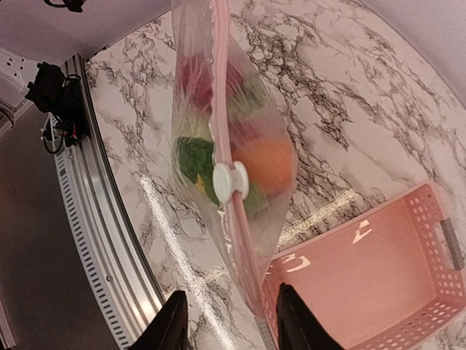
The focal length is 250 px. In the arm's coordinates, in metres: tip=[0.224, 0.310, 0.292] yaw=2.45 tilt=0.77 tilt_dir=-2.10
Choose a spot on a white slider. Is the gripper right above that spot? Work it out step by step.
White slider: at (231, 182)
Spot straight below the gripper: (256, 263)
Gap right in the image ≈ 0.003 m
Gap up in the image ≈ 0.044 m
Image right, in the arm's axes = (cos(yaw), sin(yaw)) = (cos(2.45), sin(2.45)) = (-0.770, 0.638)
Image up, in the arm's axes = (-sin(yaw), cos(yaw)) = (-0.638, -0.770)
Move = gap right * image right + gap up * image up = 0.003 * (-0.770, 0.638) + 0.044 * (-0.638, -0.770) = (-0.030, -0.032) m
Goal = tip + move = (0.224, 0.310) + (-0.030, -0.032) = (0.194, 0.278) m
Length of the move = sqrt((-0.030)^2 + (-0.032)^2) = 0.044 m
Lined up (within 0.02 m)? 0.044 >= 0.02, so no
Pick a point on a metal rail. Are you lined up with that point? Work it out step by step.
Metal rail: at (103, 240)
Spot straight below the gripper: (256, 263)
Gap right in the image ≈ -0.276 m
Gap up in the image ≈ 0.030 m
Image right, in the arm's axes = (cos(yaw), sin(yaw)) = (cos(2.45), sin(2.45)) = (-0.770, 0.638)
Image up, in the arm's axes = (-sin(yaw), cos(yaw)) = (-0.638, -0.770)
Move = gap right * image right + gap up * image up = -0.276 * (-0.770, 0.638) + 0.030 * (-0.638, -0.770) = (0.193, -0.199) m
Goal = tip + move = (0.224, 0.310) + (0.193, -0.199) = (0.417, 0.111) m
Length of the move = sqrt(0.193^2 + (-0.199)^2) = 0.277 m
Lined up (within 0.02 m)? 0.277 >= 0.02, so no
